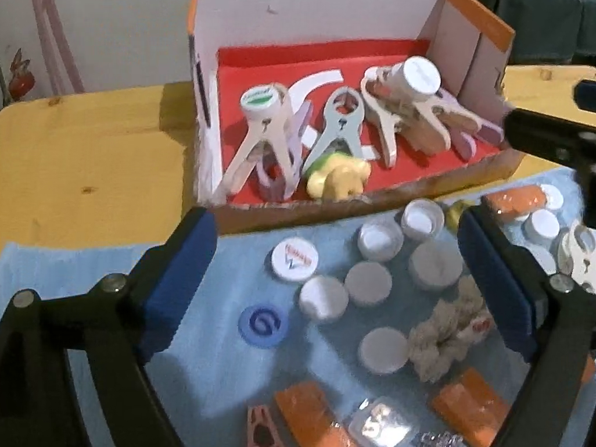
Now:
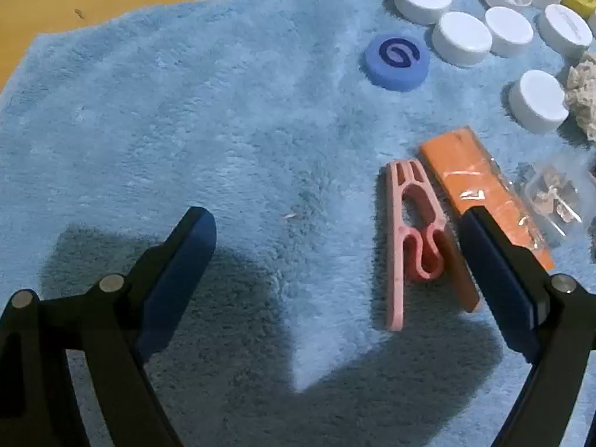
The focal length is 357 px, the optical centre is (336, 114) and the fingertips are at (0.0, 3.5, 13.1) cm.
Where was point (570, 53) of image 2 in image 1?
[431, 293]
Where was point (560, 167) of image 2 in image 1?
[393, 402]
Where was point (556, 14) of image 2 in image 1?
[425, 256]
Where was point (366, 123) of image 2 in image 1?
[239, 373]
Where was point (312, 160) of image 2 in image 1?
[202, 397]
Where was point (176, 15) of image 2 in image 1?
[107, 260]
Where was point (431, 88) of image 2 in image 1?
[291, 345]
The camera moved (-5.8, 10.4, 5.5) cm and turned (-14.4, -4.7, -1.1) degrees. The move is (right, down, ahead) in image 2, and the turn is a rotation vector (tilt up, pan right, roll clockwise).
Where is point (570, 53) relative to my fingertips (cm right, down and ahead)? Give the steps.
In image 1: (431, 293)
Lens distortion: too large to triangulate
Depth ≈ 18.1 cm
Right of the camera ≈ 14.2 cm
Down from the camera ≈ -3.7 cm
Offset = (right, down, depth) − fingertips = (14.2, -3.7, 18.1) − (0.0, 3.5, 13.1) = (14.2, -7.2, 5.0) cm
Would the fingertips close on that exact spot? no
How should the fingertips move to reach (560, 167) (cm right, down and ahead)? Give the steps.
In image 1: (393, 402)
Lens distortion: too large to triangulate
Depth ≈ 14.2 cm
Right of the camera ≈ 10.5 cm
Down from the camera ≈ 2.4 cm
Offset = (right, down, depth) − fingertips = (10.5, 2.4, 14.2) − (0.0, 3.5, 13.1) = (10.5, -1.1, 1.1) cm
Would the fingertips close on that exact spot? no
